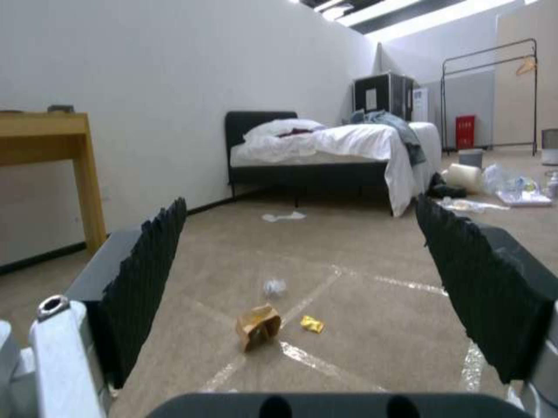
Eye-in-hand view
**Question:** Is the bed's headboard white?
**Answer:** No, the headboard is black

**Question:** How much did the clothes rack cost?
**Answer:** The photo can't show what the clothes rack cost.

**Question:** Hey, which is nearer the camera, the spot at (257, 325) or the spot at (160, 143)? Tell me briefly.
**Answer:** I'd say the spot at (257, 325).

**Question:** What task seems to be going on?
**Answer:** Picking up litter from the floor

